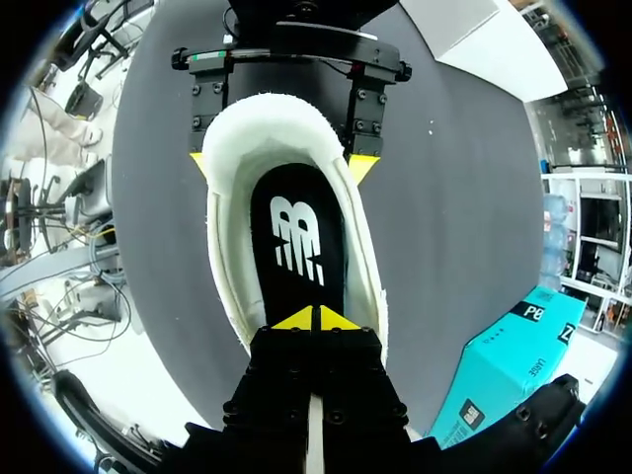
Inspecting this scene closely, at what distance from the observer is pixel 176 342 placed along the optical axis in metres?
0.165

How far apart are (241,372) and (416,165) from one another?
0.921 ft

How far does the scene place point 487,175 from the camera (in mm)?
198

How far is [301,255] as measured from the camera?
0.424 ft

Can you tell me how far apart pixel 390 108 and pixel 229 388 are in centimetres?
35.2

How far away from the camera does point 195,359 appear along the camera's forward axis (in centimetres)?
17.0

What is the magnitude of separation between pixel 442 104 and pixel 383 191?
0.145m

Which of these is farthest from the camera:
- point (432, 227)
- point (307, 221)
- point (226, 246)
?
point (432, 227)

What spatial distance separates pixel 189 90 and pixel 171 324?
0.779 ft

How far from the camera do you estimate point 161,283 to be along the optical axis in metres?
0.158

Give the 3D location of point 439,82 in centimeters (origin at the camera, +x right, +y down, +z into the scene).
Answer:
(15.2, -18.7, 17.6)

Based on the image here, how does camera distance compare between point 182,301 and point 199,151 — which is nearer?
point 199,151

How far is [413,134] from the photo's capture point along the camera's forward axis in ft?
0.581

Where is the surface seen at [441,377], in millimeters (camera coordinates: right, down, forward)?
(196, 229, 227)

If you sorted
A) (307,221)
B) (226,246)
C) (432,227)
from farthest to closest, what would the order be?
(432,227), (307,221), (226,246)

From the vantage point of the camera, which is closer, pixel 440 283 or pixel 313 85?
pixel 313 85

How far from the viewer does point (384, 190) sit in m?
0.178

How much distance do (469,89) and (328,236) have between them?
0.299m

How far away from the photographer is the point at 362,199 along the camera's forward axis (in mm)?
176

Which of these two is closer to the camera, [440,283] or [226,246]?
[226,246]

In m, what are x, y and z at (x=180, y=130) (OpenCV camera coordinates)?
(-0.127, -0.094, 0.145)

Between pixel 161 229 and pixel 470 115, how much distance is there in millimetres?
377

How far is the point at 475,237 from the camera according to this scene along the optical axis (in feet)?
0.664
